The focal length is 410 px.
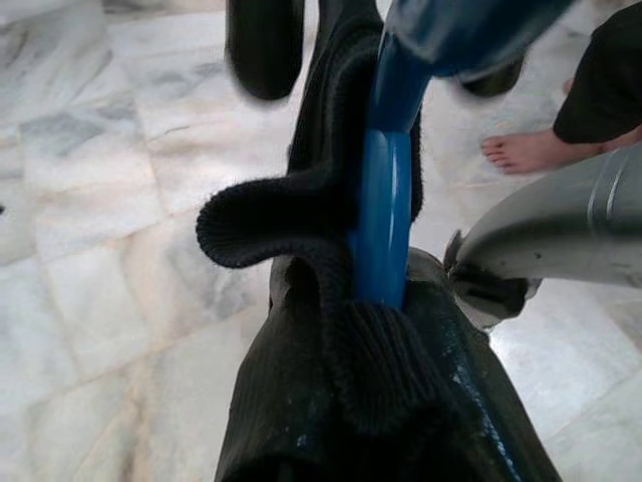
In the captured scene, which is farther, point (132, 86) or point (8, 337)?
point (132, 86)

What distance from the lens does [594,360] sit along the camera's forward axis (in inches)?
29.38

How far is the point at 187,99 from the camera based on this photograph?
93.6 cm

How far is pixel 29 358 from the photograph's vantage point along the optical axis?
0.761m

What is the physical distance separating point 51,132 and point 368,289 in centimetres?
108.5

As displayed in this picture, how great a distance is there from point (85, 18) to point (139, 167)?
461 mm

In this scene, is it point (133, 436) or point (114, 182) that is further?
point (114, 182)

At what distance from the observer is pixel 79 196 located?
86.7cm

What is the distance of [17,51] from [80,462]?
946 millimetres

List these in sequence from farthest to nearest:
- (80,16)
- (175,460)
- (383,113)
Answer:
(80,16), (175,460), (383,113)

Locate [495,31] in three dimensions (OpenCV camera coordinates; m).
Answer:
(0.026, -0.031, 0.061)

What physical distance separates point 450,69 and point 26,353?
36.93 inches

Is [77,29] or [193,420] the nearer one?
[193,420]

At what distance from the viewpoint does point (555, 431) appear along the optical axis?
0.710 metres

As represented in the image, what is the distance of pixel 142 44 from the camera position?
0.987m

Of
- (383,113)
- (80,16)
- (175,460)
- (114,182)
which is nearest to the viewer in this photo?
(383,113)

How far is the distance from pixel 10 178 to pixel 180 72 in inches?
17.24

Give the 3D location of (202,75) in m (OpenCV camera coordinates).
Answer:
(-0.288, -0.389, 0.956)

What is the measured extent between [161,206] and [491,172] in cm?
71.1

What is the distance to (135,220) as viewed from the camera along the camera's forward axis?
847 mm

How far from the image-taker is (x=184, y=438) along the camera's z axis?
0.716 m

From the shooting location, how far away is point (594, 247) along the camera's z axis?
27.9 cm

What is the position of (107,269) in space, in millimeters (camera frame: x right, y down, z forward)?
(-434, 58, 814)
